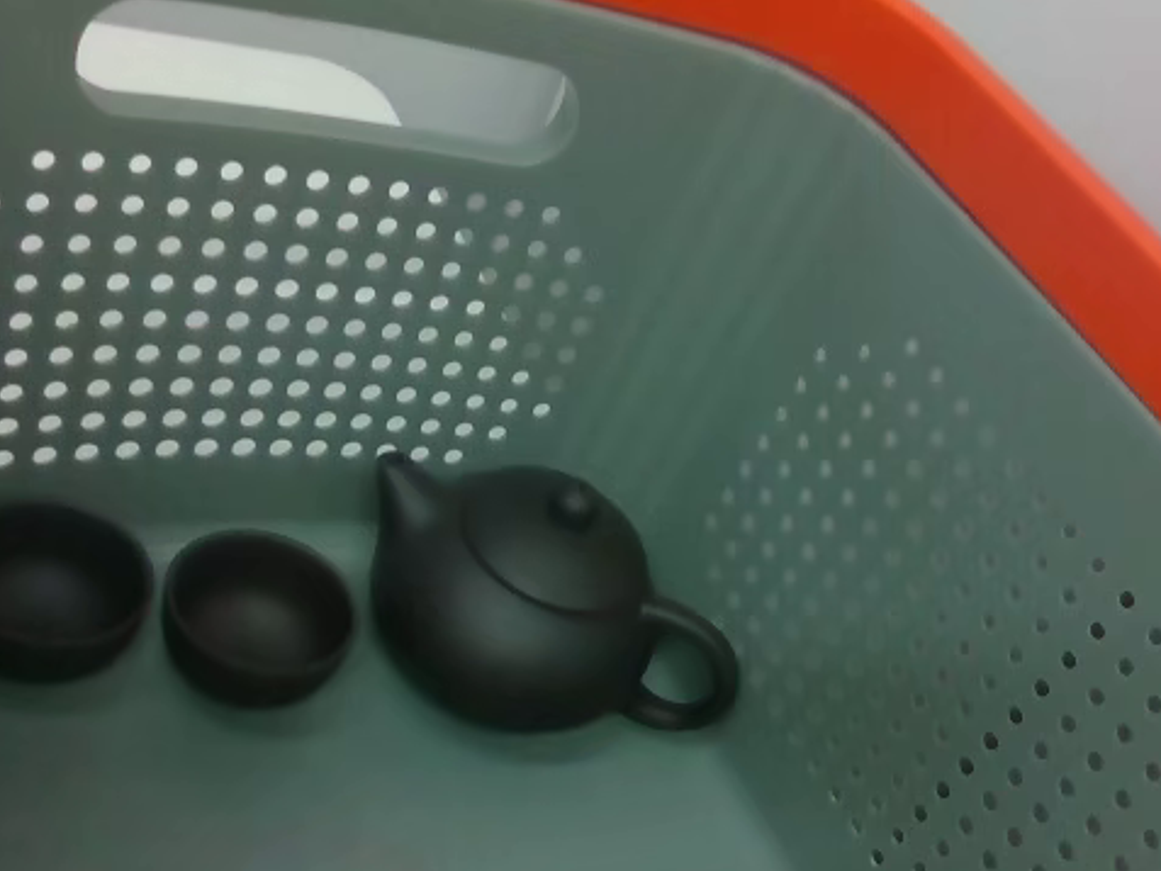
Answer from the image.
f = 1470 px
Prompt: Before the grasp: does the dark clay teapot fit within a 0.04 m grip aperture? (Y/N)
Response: N

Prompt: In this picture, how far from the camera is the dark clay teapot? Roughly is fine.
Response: 0.38 m

